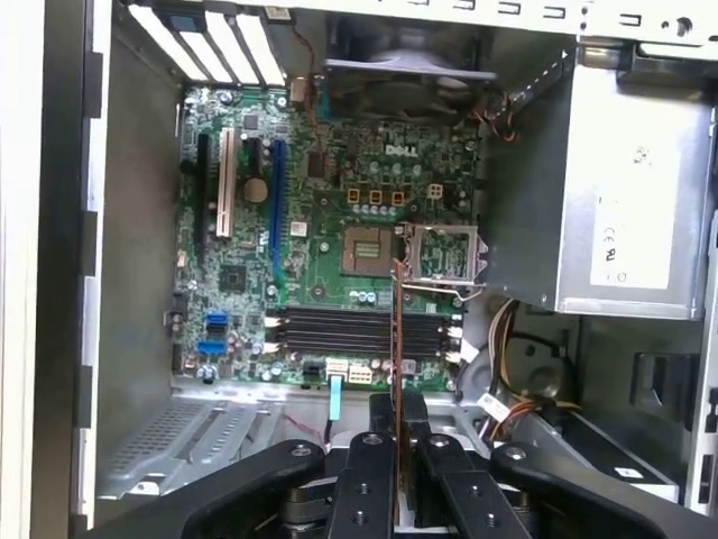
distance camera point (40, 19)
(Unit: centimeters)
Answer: 20.5 centimeters
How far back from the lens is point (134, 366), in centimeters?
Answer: 31.2 centimeters
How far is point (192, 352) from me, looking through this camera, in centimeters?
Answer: 37.4 centimeters
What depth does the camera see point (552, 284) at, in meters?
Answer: 0.240 meters
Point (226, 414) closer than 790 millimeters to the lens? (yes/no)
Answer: yes
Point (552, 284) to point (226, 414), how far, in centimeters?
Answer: 26.3 centimeters
